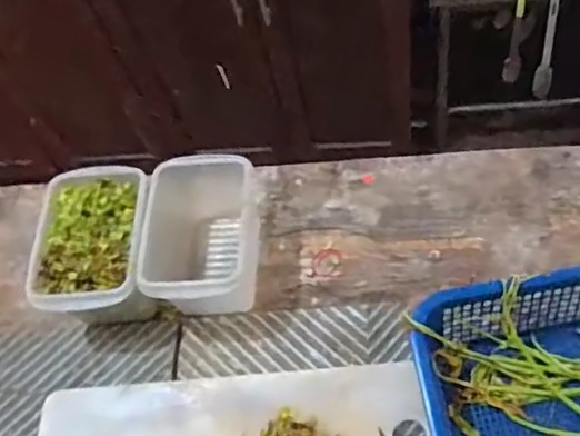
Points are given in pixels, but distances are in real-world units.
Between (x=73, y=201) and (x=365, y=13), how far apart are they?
0.885 metres

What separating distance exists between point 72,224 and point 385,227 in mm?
329

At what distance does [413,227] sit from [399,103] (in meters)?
0.898

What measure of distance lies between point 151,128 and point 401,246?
1047mm

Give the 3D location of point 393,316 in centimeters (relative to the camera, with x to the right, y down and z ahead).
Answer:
(11.5, 10.5, 66.8)

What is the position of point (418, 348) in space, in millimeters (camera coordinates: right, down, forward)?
(119, 118, 560)

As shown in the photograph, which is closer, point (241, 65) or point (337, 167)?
point (337, 167)

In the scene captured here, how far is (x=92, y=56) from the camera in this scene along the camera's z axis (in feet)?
5.111

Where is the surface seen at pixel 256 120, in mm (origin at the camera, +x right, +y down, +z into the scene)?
(-65, -228, 1571)

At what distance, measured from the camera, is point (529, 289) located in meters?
0.572

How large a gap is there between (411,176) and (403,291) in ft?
0.496

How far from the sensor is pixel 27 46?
1.564m

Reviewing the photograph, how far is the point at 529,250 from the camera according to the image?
688 mm

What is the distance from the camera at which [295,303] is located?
0.709 metres

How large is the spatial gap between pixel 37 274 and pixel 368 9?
953 millimetres

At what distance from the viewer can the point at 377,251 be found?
718 millimetres

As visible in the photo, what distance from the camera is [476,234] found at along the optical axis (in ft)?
2.308

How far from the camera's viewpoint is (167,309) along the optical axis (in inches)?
28.41

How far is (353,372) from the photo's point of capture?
24.87 inches
